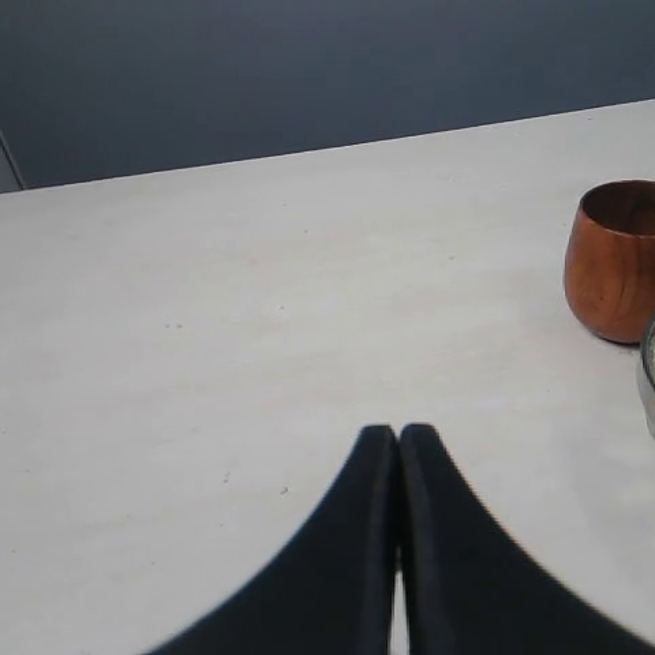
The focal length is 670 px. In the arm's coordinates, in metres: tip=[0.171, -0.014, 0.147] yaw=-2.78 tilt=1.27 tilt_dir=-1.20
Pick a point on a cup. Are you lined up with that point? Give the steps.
Cup: at (644, 242)
Going straight down, the gripper lands: below the picture
Offset right in the picture ~ 0.126 m
Offset up in the picture ~ 0.217 m
Picture right, in the arm's axes = (cos(yaw), sin(yaw)) = (cos(-2.78), sin(-2.78)) = (-0.935, -0.354)
Picture up, in the arm's axes = (-sin(yaw), cos(yaw)) = (0.354, -0.935)
Move = offset right * picture right + offset up * picture up = 0.126 * (-0.935, -0.354) + 0.217 * (0.354, -0.935) = (-0.041, -0.247) m
New position = tip + move = (0.171, -0.014) + (-0.041, -0.247) = (0.130, -0.261) m
Distance to move = sqrt((-0.041)**2 + (-0.247)**2) = 0.250 m
Lined up (within 0.02 m)? 0.250 >= 0.02, so no
